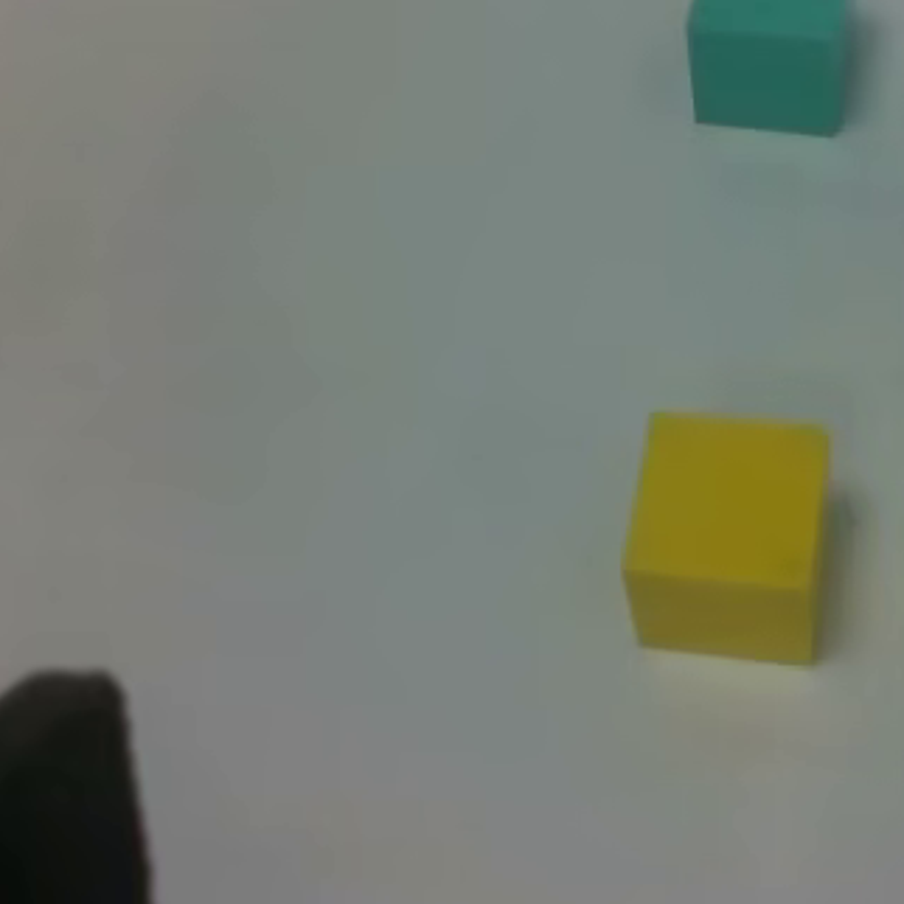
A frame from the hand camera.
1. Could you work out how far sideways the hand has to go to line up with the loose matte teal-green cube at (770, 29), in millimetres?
The side-to-side move that centers the gripper on the loose matte teal-green cube at (770, 29) is 23 mm to the right.
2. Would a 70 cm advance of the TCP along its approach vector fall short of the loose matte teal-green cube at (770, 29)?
No.
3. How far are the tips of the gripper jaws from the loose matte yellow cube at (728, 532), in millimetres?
The separation between the fingertips and the loose matte yellow cube at (728, 532) measures 201 mm.
